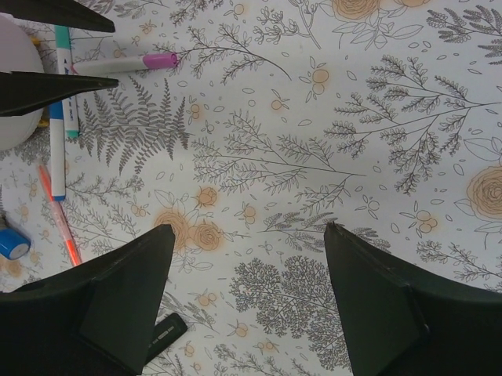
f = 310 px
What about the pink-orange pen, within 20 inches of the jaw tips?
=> Yes.
